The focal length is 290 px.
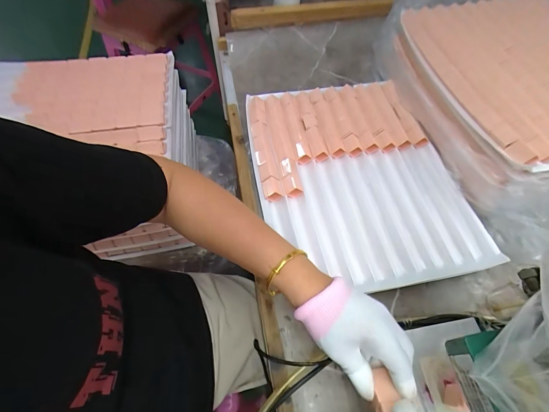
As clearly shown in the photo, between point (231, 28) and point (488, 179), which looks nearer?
point (488, 179)

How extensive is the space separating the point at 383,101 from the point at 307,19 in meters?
0.308

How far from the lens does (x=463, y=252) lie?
16.35 inches

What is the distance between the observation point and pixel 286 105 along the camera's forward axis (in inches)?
20.61

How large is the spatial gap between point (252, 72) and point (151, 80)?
8.20 inches

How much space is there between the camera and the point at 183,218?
32.4 centimetres

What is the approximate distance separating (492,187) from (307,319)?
1.124ft

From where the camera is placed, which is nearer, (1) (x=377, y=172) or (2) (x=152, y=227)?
(1) (x=377, y=172)

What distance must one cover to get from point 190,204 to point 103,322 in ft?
0.441

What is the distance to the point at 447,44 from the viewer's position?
1.698ft

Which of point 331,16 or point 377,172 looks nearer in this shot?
point 377,172

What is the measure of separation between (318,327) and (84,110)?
514 millimetres

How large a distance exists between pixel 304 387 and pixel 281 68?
0.587 m

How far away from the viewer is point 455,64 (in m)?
0.511

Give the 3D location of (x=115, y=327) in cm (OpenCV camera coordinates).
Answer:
(-13.9, 10.6, 25.6)

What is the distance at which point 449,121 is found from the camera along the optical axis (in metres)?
0.458

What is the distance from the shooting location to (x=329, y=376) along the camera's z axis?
1.194ft

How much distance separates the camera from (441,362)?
12.95 inches

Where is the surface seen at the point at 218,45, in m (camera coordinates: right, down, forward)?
(-0.131, -0.372, 0.680)

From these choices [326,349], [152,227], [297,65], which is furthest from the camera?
[297,65]

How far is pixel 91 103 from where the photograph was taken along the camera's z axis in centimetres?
50.4

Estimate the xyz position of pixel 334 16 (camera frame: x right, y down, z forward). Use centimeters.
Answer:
(14.4, -45.3, 70.1)

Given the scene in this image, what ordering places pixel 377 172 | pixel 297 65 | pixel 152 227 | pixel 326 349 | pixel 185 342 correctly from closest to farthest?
pixel 326 349 < pixel 185 342 < pixel 377 172 < pixel 152 227 < pixel 297 65
